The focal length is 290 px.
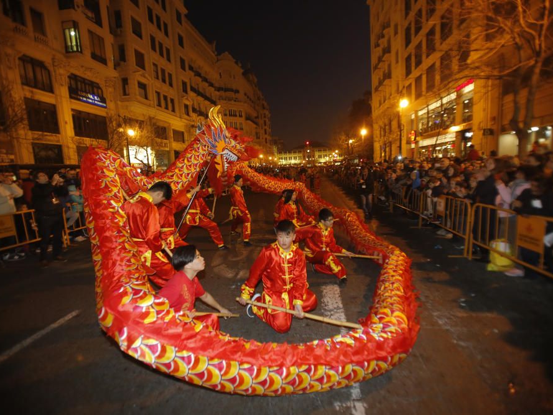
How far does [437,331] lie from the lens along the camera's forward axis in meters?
3.17

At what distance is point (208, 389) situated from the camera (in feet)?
8.29

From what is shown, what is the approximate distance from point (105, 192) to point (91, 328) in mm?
1832

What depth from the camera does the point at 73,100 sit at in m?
18.4

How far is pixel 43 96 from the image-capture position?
1666 cm

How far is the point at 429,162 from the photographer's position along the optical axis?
42.8 feet

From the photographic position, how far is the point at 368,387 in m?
2.46

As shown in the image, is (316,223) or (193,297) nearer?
(193,297)

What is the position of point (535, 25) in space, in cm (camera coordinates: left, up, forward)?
(-855, 599, 963)

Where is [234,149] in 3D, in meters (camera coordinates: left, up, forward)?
(0.81, 1.14, 5.65)

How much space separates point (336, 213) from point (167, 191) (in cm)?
429

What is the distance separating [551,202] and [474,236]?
1.76 meters

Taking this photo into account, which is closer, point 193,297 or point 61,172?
point 193,297

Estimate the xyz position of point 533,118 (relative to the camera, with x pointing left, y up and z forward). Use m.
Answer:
(-10.68, 3.70, 12.15)

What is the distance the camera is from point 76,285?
4784 millimetres

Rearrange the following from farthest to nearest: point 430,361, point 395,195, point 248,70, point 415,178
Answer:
1. point 248,70
2. point 395,195
3. point 415,178
4. point 430,361

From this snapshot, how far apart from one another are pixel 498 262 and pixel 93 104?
2348 centimetres

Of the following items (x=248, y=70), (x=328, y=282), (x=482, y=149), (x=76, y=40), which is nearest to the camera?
(x=328, y=282)

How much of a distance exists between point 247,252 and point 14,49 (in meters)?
17.9

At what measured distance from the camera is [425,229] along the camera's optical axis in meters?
7.87

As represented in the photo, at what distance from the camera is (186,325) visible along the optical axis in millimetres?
2141

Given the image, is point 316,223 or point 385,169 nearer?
point 316,223

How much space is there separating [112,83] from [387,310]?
25626 mm
